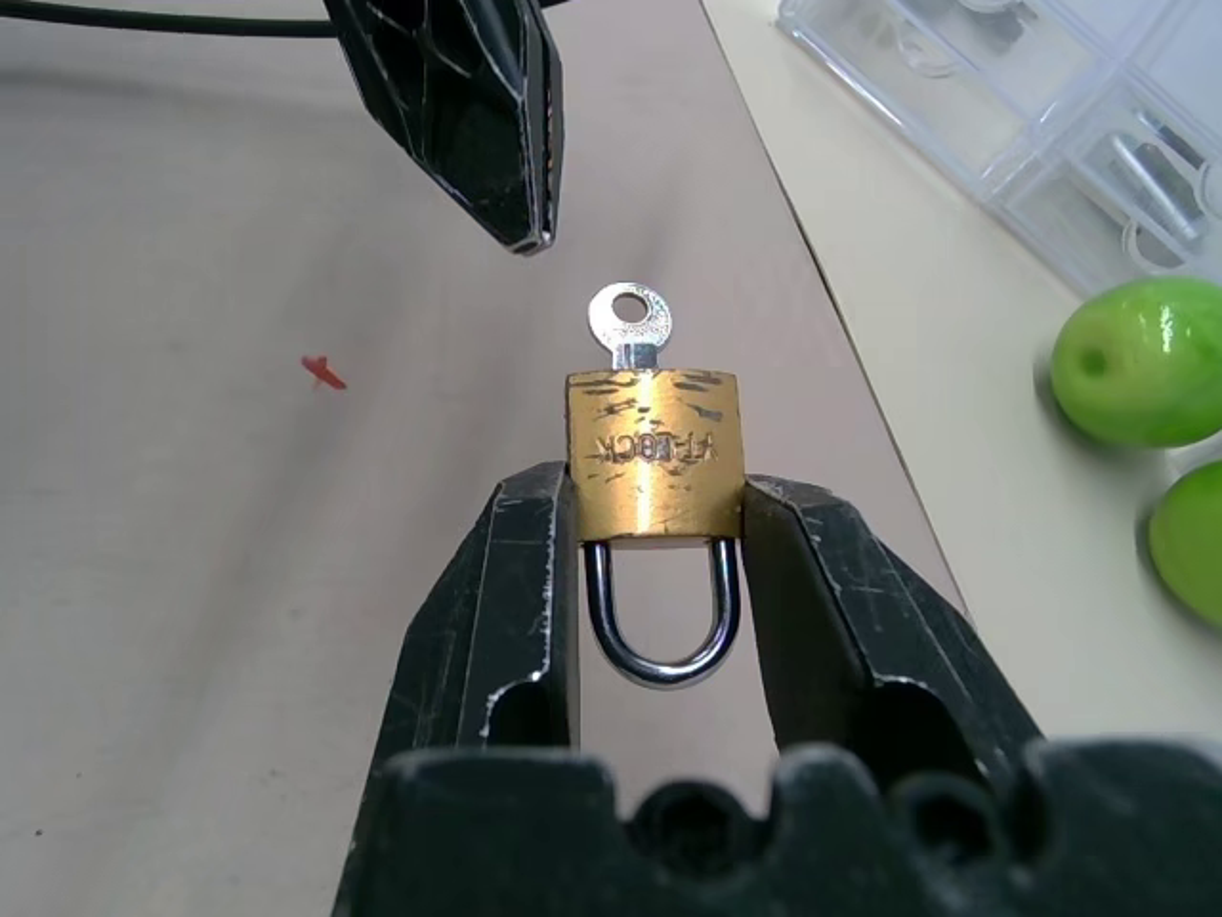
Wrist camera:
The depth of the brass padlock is 0.104 m.
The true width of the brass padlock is 0.023 m.
